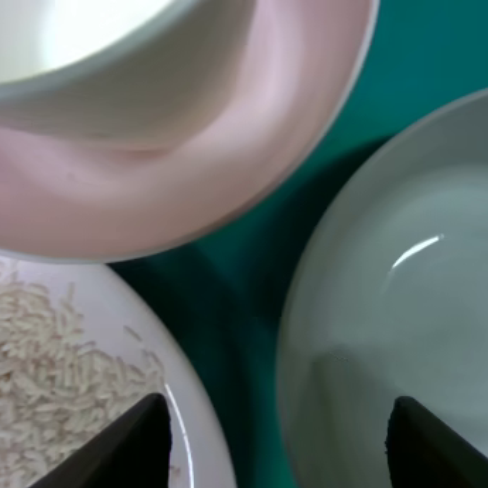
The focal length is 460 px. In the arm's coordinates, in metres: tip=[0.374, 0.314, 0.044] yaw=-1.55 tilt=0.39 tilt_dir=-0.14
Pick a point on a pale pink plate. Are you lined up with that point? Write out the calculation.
Pale pink plate: at (37, 197)
Spot straight below the gripper: (267, 360)
Offset right in the image ≈ -0.060 m
Offset up in the image ≈ 0.047 m
Image right, in the arm's axes = (cos(yaw), sin(yaw)) = (cos(-1.55), sin(-1.55)) = (0.021, -1.000)
Image up, in the arm's axes = (-sin(yaw), cos(yaw)) = (1.000, 0.021)
Move = offset right * image right + offset up * image up = -0.060 * (0.021, -1.000) + 0.047 * (1.000, 0.021) = (0.046, 0.061) m
New position = tip + move = (0.374, 0.314) + (0.046, 0.061) = (0.420, 0.375) m
Distance to move = sqrt(0.046^2 + 0.061^2) = 0.076 m
Lined up (within 0.02 m)? 0.076 >= 0.02, so no
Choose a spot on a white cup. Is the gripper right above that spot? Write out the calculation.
White cup: at (57, 44)
Spot straight below the gripper: (267, 360)
Offset right in the image ≈ -0.062 m
Offset up in the image ≈ 0.093 m
Image right, in the arm's axes = (cos(yaw), sin(yaw)) = (cos(-1.55), sin(-1.55)) = (0.021, -1.000)
Image up, in the arm's axes = (-sin(yaw), cos(yaw)) = (1.000, 0.021)
Move = offset right * image right + offset up * image up = -0.062 * (0.021, -1.000) + 0.093 * (1.000, 0.021) = (0.092, 0.064) m
New position = tip + move = (0.374, 0.314) + (0.092, 0.064) = (0.466, 0.378) m
Distance to move = sqrt(0.092^2 + 0.064^2) = 0.112 m
Lined up (within 0.02 m)? 0.112 >= 0.02, so no
